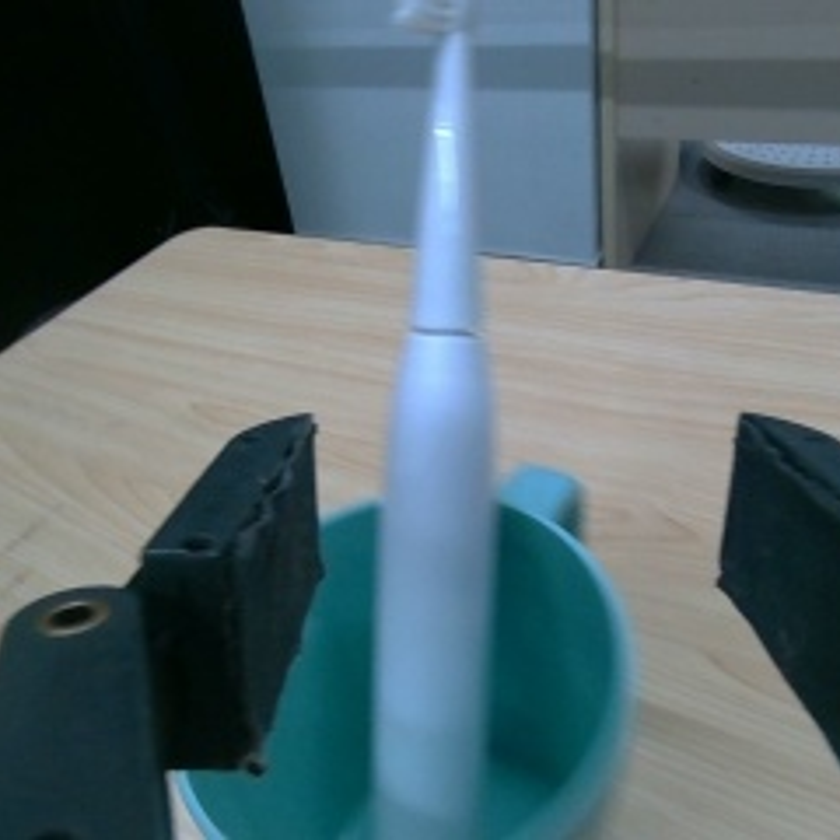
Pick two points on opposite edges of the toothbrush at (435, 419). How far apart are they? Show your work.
Actual size ≈ 2.0 cm
Edges: (393, 418), (491, 422)
Apparent size = √((491 − 393)² + (422 − 418)²) = 98 px
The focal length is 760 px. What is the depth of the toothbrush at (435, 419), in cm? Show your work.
Depth = focal length × actual size ÷ apparent size = 760 × 2.0 ÷ 98 = 15.5 cm
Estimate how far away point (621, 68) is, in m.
1.280
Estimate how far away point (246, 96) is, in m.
1.377
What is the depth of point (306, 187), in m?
1.571
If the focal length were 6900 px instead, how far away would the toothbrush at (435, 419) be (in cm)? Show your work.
Depth = focal length × actual size ÷ apparent size = 6900 × 2.0 ÷ 98 = 140.8 cm
